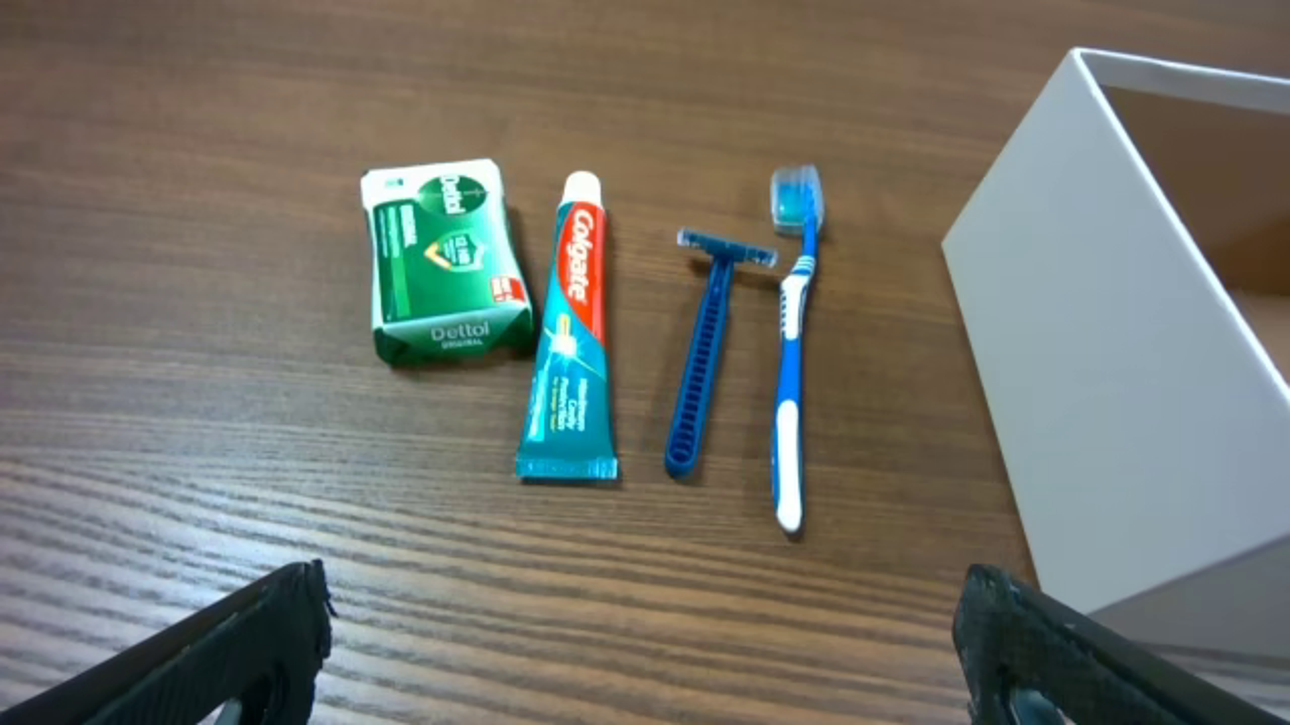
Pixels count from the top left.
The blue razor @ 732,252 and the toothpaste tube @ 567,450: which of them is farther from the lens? the blue razor
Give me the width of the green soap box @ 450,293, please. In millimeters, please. 51 mm
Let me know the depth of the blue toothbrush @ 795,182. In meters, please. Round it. 0.32 m
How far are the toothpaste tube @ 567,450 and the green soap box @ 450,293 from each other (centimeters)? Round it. 7 cm
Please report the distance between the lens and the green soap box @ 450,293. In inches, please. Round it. 9 in
